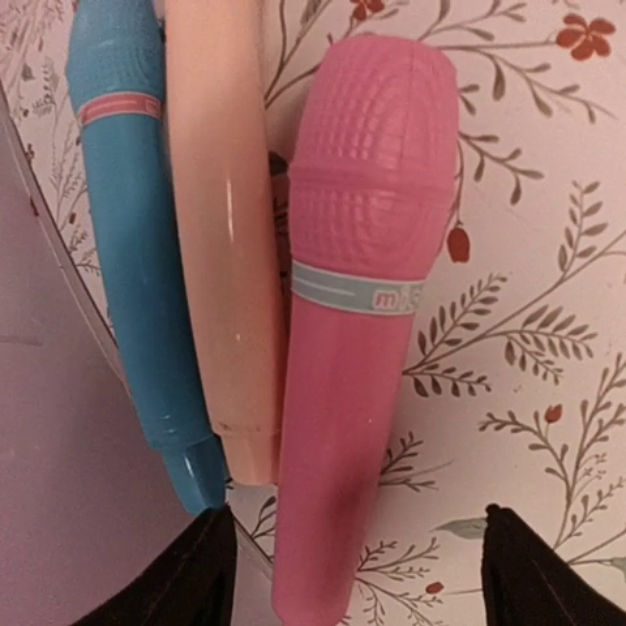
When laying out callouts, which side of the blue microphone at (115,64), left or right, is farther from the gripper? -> left
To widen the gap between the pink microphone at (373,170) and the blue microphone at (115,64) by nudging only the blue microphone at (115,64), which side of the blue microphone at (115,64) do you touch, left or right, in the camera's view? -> right
